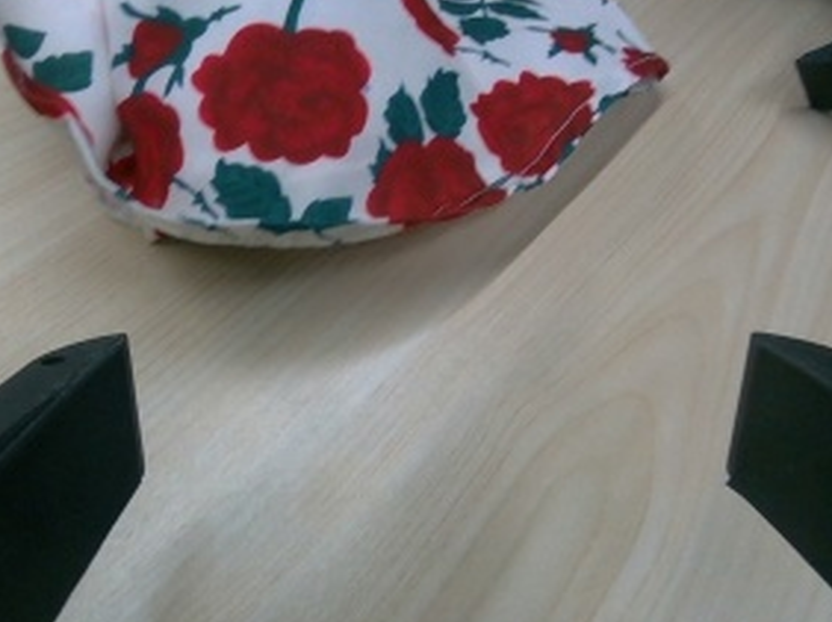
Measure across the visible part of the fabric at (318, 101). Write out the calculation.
Physical span ≈ 14.7 cm
Edge pixels: (28, 101), (615, 101)
Apparent span = 615 - 28 = 587 px
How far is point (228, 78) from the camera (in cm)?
14.2
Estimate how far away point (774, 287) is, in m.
0.174
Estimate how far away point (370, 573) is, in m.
0.120
